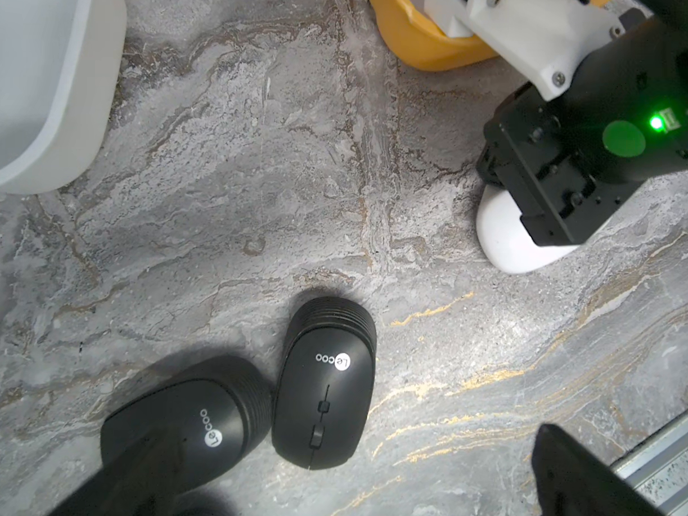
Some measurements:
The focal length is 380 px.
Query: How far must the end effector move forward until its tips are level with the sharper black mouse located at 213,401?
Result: 87 millimetres
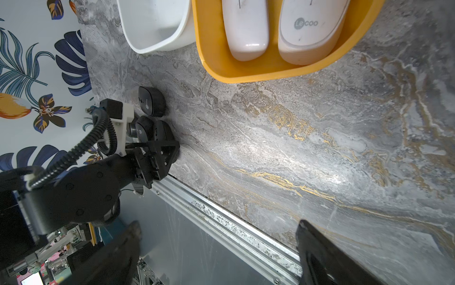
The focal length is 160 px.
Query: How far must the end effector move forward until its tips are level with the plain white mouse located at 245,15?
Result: 156 millimetres
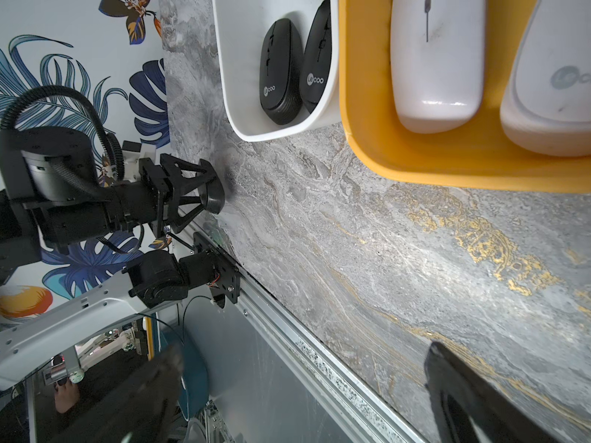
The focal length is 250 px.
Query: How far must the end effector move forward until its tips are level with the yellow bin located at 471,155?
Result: 105 millimetres
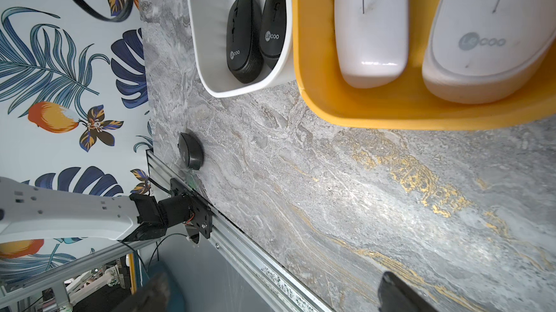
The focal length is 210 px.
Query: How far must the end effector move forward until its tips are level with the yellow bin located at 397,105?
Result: 119 millimetres
